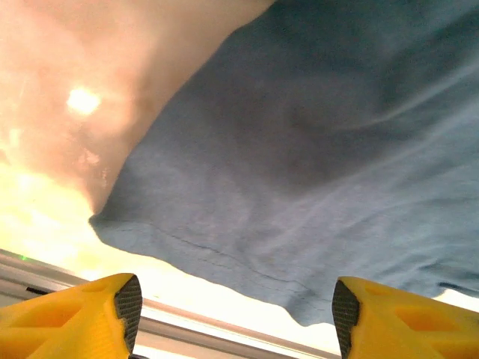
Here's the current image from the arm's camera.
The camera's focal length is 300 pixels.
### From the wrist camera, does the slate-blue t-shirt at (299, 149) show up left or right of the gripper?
right

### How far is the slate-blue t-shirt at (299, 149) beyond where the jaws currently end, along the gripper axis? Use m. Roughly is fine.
0.04

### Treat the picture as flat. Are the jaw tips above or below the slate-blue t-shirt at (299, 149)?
below

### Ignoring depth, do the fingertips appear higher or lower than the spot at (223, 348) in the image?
higher

